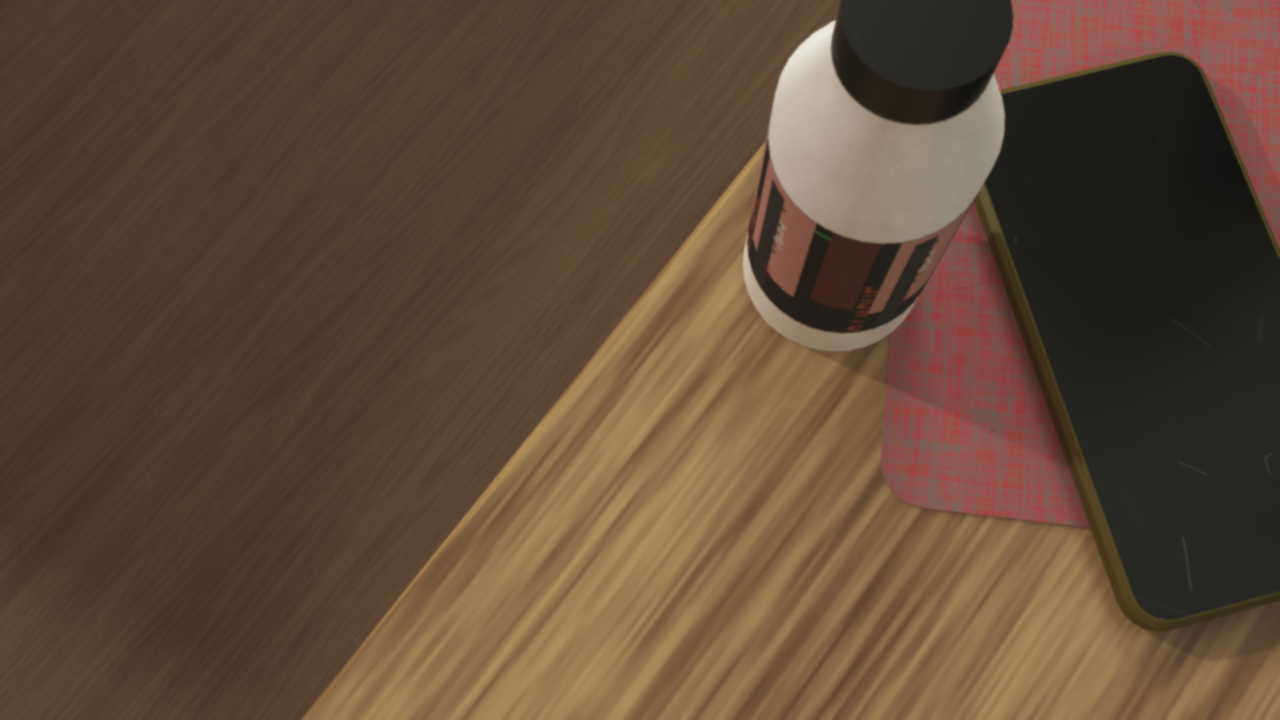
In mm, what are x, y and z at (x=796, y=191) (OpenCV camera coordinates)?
(31, -34, 281)

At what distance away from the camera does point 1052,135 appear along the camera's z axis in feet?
1.19

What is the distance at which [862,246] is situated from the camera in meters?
0.29

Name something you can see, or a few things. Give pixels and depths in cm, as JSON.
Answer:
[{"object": "bottle", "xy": [873, 164], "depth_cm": 26.1}]

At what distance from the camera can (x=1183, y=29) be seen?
0.38 m

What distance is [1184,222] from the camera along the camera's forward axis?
0.35 m

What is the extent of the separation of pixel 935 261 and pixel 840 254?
0.101 feet

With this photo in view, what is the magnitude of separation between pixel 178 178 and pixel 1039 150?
87.3cm

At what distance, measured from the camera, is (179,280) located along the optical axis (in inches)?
42.09

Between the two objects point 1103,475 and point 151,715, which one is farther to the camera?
point 151,715

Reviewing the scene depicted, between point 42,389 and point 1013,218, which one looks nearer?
point 1013,218

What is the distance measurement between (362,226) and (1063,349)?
0.81 meters

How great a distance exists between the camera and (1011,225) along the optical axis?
0.35m

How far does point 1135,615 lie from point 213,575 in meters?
0.80

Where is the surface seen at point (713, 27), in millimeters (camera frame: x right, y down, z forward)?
(60, -270, 1134)

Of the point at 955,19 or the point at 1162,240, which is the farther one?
the point at 1162,240

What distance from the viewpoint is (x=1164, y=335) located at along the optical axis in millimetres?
346

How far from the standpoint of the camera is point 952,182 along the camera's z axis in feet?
0.88
